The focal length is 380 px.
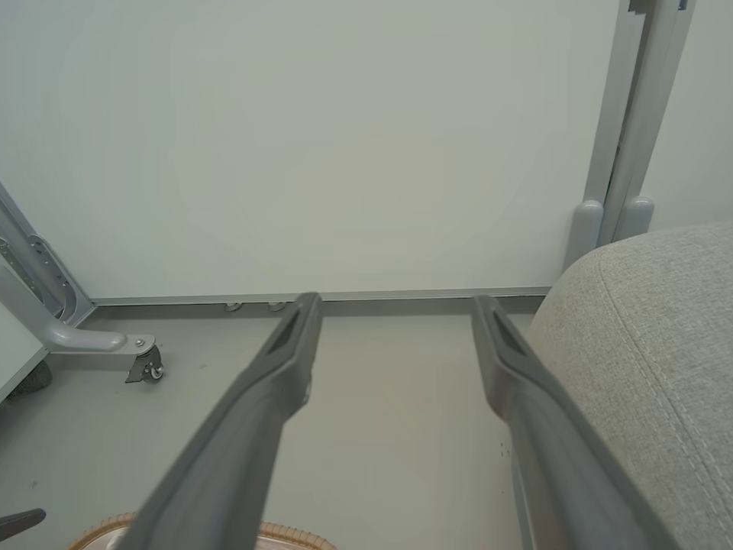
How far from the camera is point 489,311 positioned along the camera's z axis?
0.099 meters

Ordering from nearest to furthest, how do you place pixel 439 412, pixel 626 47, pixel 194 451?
pixel 194 451 → pixel 626 47 → pixel 439 412

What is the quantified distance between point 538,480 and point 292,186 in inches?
21.89

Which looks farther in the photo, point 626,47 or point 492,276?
point 492,276

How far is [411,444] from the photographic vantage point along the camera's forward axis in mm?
521

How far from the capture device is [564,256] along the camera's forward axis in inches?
22.71

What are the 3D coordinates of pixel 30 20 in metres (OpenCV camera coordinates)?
(-0.436, -0.331, 0.474)

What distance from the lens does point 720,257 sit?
229 millimetres

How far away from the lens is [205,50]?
0.473 metres

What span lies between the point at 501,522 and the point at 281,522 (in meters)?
0.268

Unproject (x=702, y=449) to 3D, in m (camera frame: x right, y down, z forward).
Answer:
(0.153, 0.080, 0.159)

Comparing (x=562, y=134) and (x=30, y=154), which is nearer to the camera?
(x=562, y=134)

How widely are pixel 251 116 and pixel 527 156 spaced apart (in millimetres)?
379

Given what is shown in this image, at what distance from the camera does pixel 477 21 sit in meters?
0.414

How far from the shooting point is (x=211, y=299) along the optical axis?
749mm

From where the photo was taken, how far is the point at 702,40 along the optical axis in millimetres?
389

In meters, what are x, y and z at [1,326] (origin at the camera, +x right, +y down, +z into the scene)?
(-0.598, 0.084, 0.613)

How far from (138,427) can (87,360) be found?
25.7 centimetres

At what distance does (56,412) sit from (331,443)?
1.703ft

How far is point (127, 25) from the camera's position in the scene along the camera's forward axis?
0.466 metres

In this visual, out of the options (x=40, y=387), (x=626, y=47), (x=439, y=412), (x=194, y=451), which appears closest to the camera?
(x=194, y=451)

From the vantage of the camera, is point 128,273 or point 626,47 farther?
point 128,273

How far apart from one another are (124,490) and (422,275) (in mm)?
545
